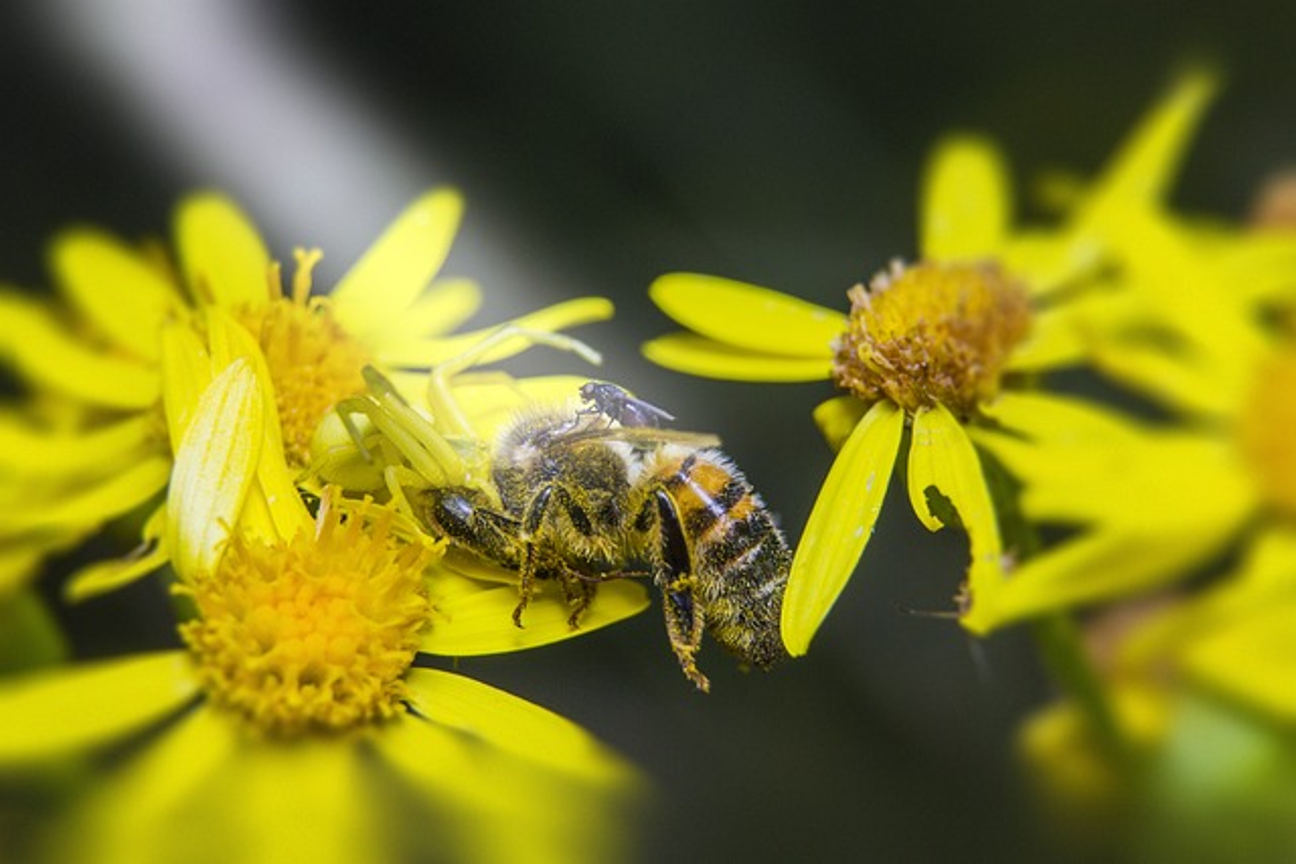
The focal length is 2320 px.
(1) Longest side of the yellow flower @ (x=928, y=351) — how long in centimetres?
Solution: 2.3
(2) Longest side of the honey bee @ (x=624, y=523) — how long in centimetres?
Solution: 1.5
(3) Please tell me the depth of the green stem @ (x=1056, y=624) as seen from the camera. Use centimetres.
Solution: 7.4
